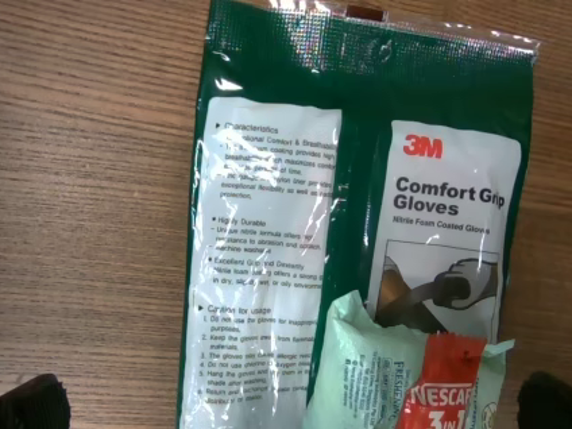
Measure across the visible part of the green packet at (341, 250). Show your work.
Real size ≈ 13.0 cm
Edges: (190, 237), (507, 266)
Size in the image = √((507 − 190)² + (266 − 237)²) = 318 px
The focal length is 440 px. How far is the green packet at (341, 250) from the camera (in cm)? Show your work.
Depth = focal length × real size / size in the image = 440 × 13.0 / 318 = 18.0 cm
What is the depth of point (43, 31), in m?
0.164
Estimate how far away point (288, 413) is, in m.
0.173
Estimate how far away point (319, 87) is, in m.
0.170
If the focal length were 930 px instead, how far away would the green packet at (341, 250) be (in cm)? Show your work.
Depth = focal length × real size / size in the image = 930 × 13.0 / 318 = 38.0 cm
